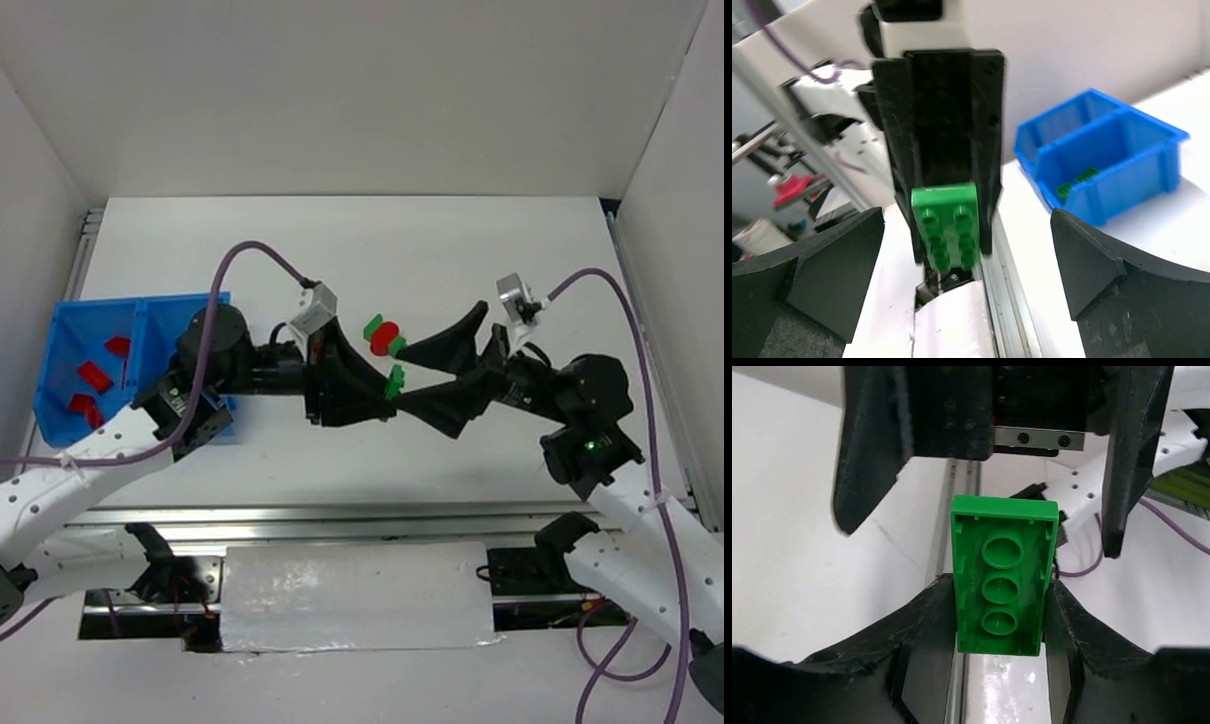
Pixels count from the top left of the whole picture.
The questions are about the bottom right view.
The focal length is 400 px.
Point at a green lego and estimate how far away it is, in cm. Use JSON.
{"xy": [1002, 574], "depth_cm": 12.8}
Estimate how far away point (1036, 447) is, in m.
0.200
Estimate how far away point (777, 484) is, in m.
0.518
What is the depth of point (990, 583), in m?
0.133
